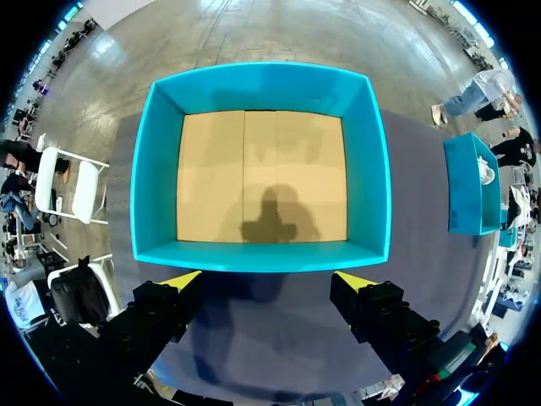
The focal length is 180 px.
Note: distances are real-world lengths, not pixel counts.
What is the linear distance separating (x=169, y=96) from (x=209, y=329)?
1.704ft

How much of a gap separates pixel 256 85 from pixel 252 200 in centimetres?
21.5

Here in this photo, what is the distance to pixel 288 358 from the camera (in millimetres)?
344

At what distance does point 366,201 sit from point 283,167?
168 millimetres

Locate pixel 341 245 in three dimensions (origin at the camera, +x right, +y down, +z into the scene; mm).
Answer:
(130, 70, 300)

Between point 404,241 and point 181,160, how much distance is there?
0.557 meters

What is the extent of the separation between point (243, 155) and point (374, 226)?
269 millimetres

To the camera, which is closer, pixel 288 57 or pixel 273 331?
pixel 273 331

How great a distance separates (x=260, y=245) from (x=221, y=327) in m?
0.237

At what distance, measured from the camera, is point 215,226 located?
339 millimetres

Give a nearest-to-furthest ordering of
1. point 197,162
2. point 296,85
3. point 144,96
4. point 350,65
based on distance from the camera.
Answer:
1. point 296,85
2. point 197,162
3. point 144,96
4. point 350,65

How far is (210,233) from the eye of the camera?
0.339 meters

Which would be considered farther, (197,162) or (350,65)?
(350,65)

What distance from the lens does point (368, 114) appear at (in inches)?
8.92

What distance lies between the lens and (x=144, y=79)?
1.032 meters

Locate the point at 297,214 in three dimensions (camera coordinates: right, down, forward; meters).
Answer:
(0.056, 0.014, 0.342)

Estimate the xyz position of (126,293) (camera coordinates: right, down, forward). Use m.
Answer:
(-0.409, 0.247, 0.345)

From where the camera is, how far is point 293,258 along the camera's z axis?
0.784ft

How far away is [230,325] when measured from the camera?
343mm

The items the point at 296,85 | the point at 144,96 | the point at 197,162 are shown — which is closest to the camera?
the point at 296,85

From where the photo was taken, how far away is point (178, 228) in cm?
33.9

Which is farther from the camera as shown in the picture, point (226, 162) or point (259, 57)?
point (259, 57)

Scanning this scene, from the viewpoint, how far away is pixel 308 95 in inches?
11.01
